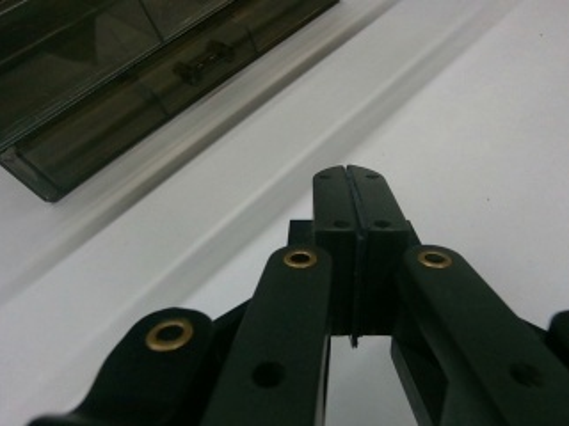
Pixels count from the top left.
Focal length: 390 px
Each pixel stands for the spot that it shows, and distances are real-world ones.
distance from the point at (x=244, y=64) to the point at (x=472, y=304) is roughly 23.1 cm
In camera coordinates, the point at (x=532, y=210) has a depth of 13.1 cm.
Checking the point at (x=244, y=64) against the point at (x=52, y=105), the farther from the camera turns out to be the point at (x=244, y=64).
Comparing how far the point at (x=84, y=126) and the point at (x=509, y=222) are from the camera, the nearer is the point at (x=509, y=222).
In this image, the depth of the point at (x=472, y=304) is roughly 6.1 cm.
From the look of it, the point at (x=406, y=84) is 19.8 cm from the camera.
